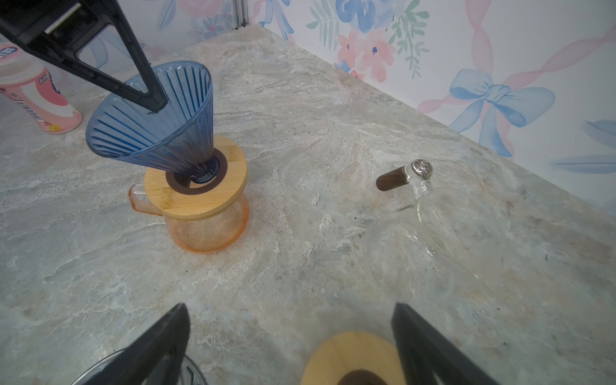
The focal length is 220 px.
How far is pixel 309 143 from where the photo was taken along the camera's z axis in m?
0.392

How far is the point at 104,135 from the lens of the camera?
0.172 m

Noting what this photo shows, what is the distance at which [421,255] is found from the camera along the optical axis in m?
0.290

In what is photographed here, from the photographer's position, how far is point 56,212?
292 millimetres

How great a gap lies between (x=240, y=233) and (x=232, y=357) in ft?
0.412

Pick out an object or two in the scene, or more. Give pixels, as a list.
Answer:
- blue dripper (159, 136)
- orange glass carafe (206, 229)

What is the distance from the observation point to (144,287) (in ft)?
0.820

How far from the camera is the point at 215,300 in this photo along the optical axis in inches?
9.73

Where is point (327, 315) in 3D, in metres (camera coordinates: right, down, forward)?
(0.041, 0.132, 0.246)

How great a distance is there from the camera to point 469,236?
1.016 feet

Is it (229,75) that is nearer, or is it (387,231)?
(387,231)

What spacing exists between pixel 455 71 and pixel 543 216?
0.268 m

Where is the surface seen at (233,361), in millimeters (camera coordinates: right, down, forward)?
(-59, 161, 218)

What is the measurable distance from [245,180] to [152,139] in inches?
3.51

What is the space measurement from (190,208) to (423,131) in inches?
17.47

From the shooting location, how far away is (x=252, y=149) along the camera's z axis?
376mm

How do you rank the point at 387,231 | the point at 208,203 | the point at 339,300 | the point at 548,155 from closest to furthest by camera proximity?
the point at 208,203 < the point at 339,300 < the point at 387,231 < the point at 548,155

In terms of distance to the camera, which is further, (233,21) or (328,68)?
(233,21)
